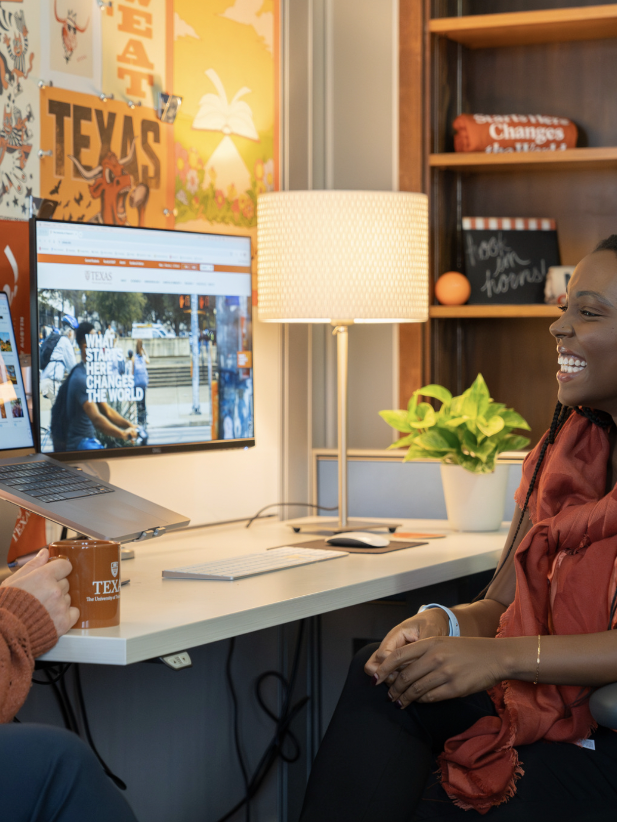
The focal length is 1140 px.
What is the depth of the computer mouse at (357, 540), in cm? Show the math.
Opposite edges: (326, 540), (390, 540)
Real size ≈ 11.8 cm
Size in the image = 390 - 326 = 64 px
Distance = focal length · real size / size in the image = 1140 · 11.8 / 64 = 210.2 cm
